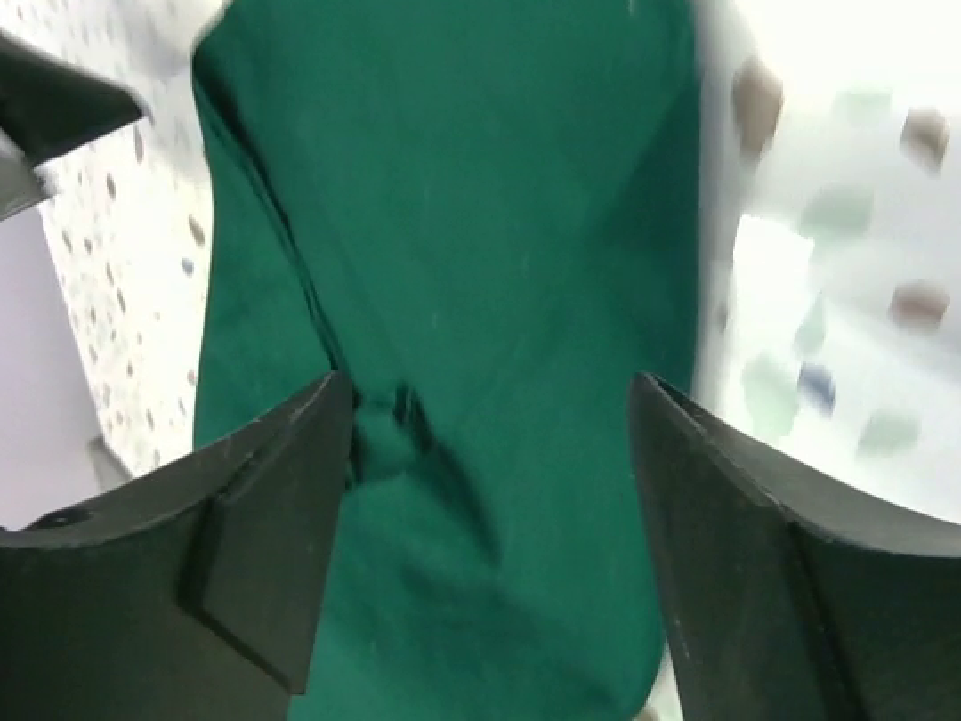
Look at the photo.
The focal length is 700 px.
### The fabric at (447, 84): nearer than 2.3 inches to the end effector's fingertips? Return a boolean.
False

